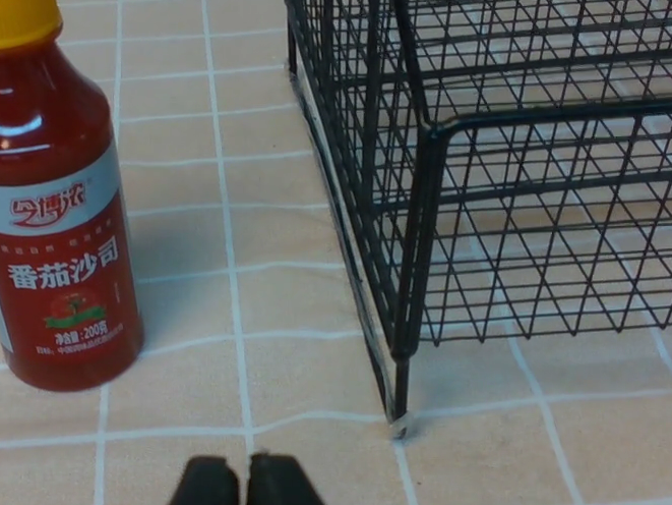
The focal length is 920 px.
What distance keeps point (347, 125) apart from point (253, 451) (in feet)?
0.405

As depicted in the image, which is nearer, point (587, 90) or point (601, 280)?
point (601, 280)

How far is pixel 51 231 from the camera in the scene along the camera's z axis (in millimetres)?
256

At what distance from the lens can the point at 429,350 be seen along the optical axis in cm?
31.9

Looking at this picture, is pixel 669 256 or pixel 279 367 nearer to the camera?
pixel 279 367

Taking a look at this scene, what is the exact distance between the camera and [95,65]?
0.471 metres

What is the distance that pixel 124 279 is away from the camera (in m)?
0.289

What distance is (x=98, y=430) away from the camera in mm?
284

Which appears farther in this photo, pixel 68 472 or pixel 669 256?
pixel 669 256

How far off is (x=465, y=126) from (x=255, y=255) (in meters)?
0.155

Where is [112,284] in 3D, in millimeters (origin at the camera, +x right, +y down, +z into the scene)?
(-70, 10, 282)

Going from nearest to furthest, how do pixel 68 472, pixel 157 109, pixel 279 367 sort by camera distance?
pixel 68 472
pixel 279 367
pixel 157 109

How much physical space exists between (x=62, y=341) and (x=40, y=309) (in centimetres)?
1.5

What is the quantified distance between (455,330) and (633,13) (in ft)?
0.901

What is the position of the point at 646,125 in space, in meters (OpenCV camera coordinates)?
(0.137, -0.056, 0.436)

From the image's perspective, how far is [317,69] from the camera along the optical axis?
393 millimetres

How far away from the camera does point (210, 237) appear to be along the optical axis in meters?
0.363

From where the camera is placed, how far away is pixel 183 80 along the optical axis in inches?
18.10

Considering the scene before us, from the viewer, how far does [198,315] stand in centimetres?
32.8

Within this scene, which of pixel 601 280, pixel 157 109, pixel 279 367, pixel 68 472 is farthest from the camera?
pixel 157 109

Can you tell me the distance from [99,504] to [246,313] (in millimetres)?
94

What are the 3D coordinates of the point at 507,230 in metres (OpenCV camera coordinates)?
(0.062, -0.008, 0.345)

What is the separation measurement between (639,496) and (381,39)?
15.2 cm
